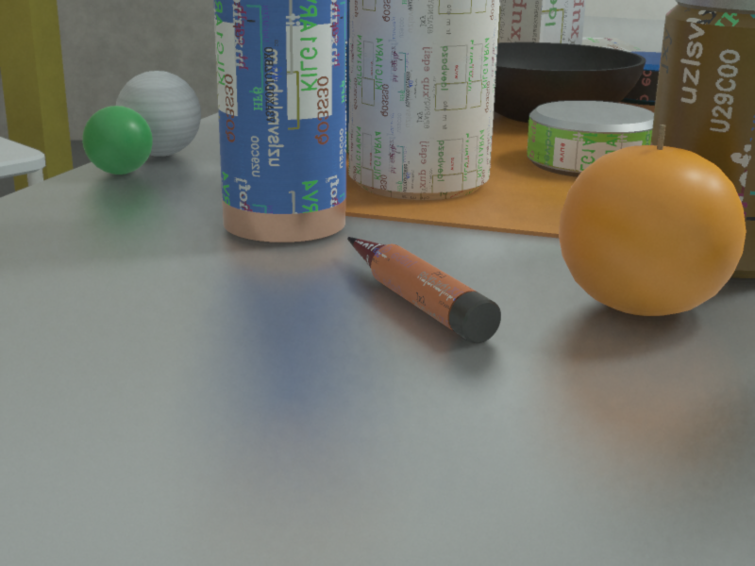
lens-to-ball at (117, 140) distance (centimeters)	61.1
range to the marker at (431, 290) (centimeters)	41.8
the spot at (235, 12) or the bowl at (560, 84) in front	spot at (235, 12)
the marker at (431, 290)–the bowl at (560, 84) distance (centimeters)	36.7
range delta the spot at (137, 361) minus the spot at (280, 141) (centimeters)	-10.8
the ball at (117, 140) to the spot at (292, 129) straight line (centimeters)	16.8
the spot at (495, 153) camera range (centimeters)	69.5
